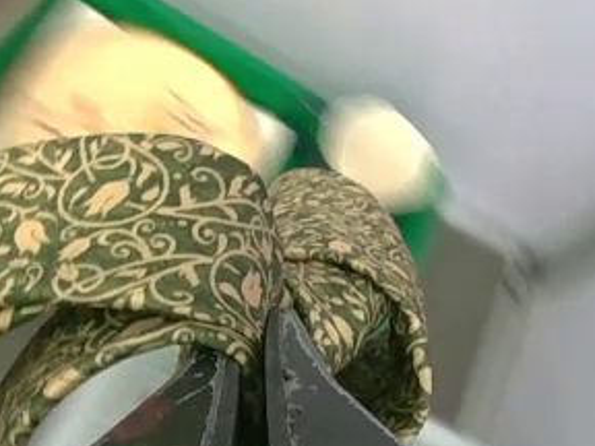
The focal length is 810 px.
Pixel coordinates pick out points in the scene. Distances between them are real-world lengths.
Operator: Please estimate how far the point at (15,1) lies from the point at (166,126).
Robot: 15.1 cm
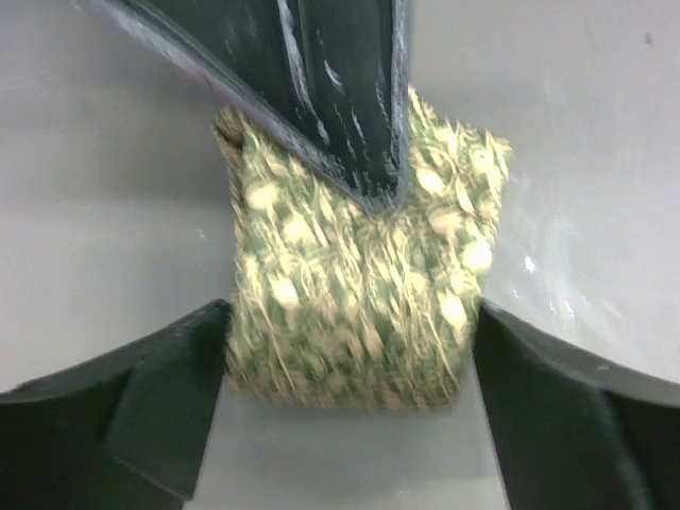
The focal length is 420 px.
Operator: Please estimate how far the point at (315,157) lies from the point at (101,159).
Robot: 10.2 cm
